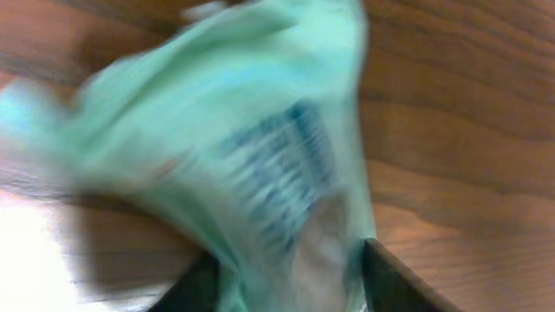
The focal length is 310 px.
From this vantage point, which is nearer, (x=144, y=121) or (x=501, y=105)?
(x=144, y=121)

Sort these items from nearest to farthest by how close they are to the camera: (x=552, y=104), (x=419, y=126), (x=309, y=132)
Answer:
1. (x=309, y=132)
2. (x=419, y=126)
3. (x=552, y=104)

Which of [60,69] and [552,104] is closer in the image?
[60,69]

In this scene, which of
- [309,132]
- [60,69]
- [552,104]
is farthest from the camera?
[552,104]

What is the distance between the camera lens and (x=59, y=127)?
74mm

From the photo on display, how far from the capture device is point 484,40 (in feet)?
0.389

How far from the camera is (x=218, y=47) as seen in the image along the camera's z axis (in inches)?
3.08

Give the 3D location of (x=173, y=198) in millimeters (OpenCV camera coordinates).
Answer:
(-28, 11, 84)

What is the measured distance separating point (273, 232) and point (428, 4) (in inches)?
3.65

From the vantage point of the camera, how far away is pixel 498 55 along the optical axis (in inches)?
4.84

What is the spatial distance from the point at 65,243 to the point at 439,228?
5.30 inches

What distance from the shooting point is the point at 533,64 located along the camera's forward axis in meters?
0.132

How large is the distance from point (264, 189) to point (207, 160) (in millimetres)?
19

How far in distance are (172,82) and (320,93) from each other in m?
0.042

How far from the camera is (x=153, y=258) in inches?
3.54

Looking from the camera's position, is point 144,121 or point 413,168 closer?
point 144,121

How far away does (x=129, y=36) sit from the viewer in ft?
0.249

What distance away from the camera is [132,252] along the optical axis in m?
0.087

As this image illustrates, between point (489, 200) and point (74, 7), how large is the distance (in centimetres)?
16.8

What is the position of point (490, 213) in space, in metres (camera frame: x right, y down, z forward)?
(0.099, 0.027, 0.143)

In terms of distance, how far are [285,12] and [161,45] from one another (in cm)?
3.3

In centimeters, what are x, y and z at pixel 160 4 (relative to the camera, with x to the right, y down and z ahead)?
(-2.9, -3.8, 7.7)

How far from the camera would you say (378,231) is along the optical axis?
0.120m
